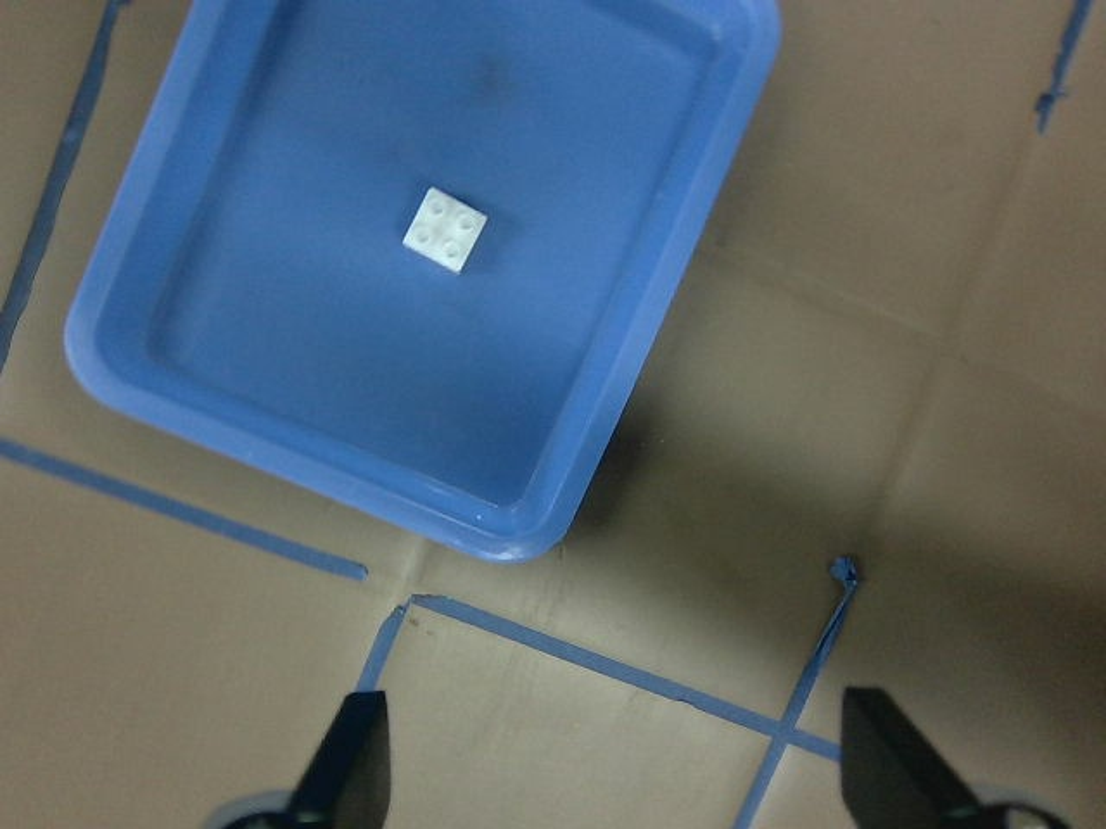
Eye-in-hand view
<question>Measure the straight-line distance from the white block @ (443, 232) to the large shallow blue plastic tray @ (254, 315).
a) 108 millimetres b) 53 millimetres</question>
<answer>a</answer>
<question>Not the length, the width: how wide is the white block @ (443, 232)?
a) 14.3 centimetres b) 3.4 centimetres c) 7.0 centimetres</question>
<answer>b</answer>
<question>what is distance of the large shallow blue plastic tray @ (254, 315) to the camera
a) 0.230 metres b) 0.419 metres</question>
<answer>b</answer>
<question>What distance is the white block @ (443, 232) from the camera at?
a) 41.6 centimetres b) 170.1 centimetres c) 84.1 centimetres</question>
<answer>a</answer>
